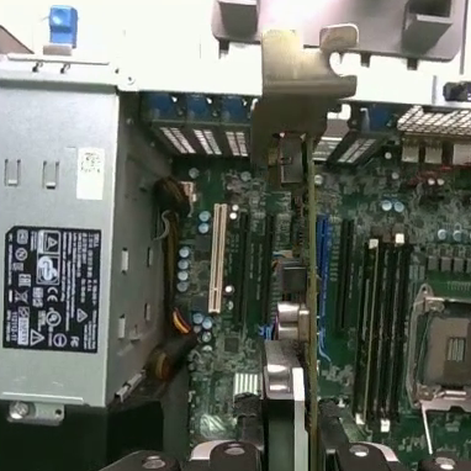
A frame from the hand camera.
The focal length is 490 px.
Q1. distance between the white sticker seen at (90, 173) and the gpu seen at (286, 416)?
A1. 0.18 m

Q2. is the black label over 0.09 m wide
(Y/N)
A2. N

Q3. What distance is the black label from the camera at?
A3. 0.25 m

